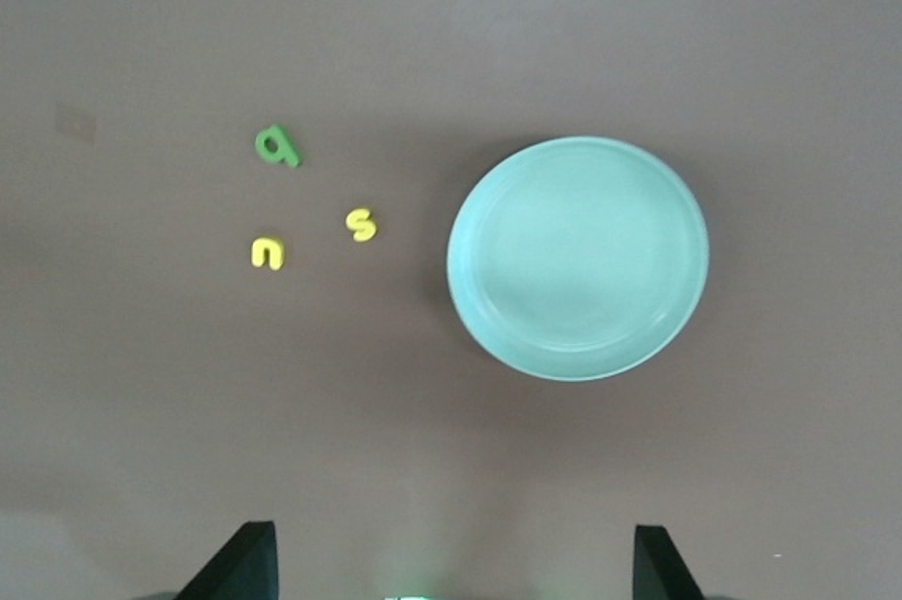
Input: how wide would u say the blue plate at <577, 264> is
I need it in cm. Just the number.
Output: 20
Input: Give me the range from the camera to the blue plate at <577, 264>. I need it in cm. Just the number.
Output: 49
